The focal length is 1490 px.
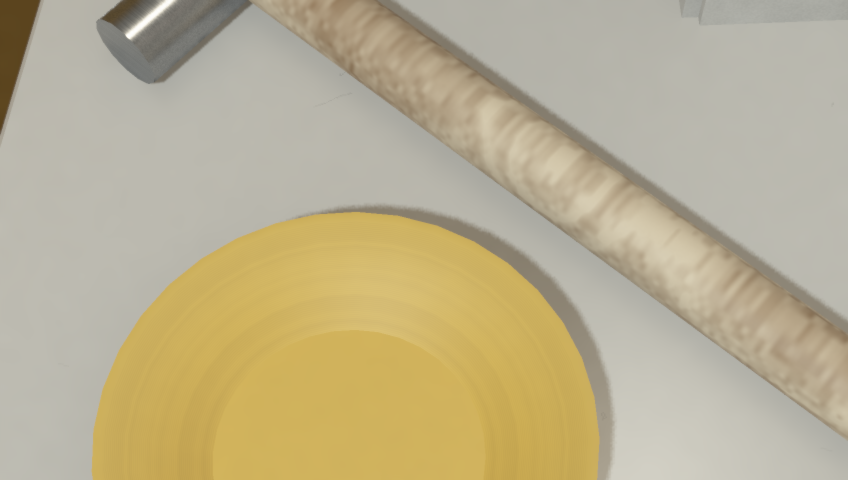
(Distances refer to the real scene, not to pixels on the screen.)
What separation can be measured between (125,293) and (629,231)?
15.6cm

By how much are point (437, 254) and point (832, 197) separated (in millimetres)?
130

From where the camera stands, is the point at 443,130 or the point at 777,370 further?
the point at 443,130

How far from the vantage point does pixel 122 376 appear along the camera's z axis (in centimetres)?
42.6

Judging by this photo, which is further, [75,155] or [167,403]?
[75,155]

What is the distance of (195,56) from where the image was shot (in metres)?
0.501

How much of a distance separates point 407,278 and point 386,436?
4.8 cm

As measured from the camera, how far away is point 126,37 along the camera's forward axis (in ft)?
1.559

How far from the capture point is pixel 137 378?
16.84 inches

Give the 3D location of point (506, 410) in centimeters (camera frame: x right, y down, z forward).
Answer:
(2.4, 4.9, 43.2)

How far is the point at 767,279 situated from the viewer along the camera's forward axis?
0.436 meters

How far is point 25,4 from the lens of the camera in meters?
1.152

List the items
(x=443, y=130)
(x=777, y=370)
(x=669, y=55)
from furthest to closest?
(x=669, y=55)
(x=443, y=130)
(x=777, y=370)

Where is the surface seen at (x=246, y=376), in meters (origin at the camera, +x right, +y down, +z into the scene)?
(-0.053, 0.041, 0.443)

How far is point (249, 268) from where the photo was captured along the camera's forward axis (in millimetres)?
445

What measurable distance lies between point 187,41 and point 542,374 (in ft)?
0.534

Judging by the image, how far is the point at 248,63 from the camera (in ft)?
1.640

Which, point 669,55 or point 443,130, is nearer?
point 443,130

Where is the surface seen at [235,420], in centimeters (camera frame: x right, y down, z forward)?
(-5.5, 5.3, 43.6)

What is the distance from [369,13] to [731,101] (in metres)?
0.122

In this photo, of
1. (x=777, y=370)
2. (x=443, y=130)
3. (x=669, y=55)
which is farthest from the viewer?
(x=669, y=55)

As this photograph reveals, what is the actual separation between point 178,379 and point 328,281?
2.10 inches

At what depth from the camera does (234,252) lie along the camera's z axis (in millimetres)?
444
